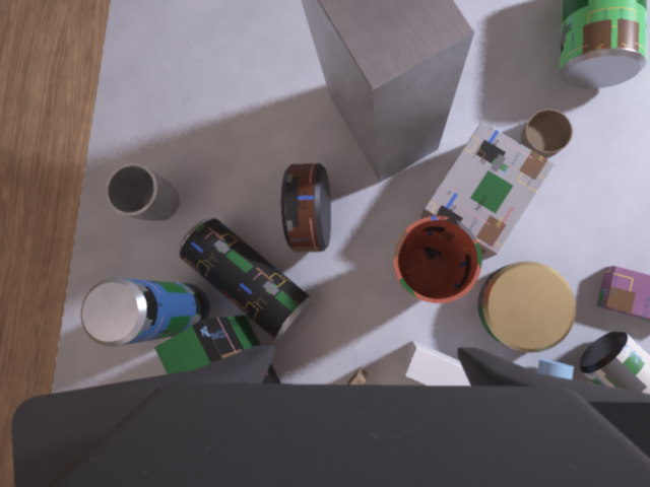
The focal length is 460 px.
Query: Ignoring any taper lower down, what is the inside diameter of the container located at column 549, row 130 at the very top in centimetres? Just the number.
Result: 4
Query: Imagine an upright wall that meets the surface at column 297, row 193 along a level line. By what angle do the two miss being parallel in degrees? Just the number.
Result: 83
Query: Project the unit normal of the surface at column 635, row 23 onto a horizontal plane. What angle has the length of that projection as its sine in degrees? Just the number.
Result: 24
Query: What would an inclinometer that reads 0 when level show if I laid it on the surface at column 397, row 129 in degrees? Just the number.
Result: 90
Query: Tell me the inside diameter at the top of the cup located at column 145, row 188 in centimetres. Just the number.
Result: 5
